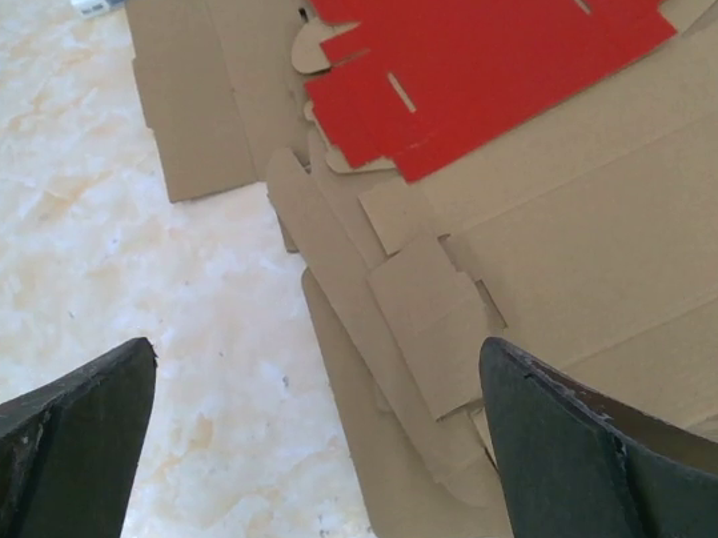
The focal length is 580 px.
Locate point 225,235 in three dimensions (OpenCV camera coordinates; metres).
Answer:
(-0.087, -0.022, 0.371)

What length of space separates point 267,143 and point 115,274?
13.4 cm

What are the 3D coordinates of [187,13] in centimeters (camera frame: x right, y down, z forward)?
(-12.6, -18.7, 41.6)

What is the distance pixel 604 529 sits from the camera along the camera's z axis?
0.280 ft

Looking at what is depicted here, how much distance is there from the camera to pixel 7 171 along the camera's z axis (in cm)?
42.4

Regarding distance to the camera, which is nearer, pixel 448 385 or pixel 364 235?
pixel 448 385

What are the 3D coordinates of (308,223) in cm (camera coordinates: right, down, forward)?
(-3.1, -2.8, 35.0)

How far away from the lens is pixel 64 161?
1.366 ft

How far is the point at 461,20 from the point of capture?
37.1 cm

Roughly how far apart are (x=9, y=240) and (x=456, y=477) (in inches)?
13.52

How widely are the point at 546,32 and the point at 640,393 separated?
0.716ft

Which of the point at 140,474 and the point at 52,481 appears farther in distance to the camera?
the point at 140,474

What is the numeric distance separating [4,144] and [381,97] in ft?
0.98

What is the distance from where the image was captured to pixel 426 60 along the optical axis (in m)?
0.37

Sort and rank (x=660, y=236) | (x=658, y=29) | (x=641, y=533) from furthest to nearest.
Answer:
1. (x=658, y=29)
2. (x=660, y=236)
3. (x=641, y=533)

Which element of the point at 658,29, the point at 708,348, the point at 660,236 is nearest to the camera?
the point at 708,348

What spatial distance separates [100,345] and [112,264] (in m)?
0.06

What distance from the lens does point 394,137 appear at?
355 millimetres

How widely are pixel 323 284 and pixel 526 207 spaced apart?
12.4 cm

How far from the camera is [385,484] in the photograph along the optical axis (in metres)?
0.30

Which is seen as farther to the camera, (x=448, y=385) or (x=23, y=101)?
(x=23, y=101)

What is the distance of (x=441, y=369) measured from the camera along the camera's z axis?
30.4 cm

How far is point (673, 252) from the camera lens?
1.012 feet
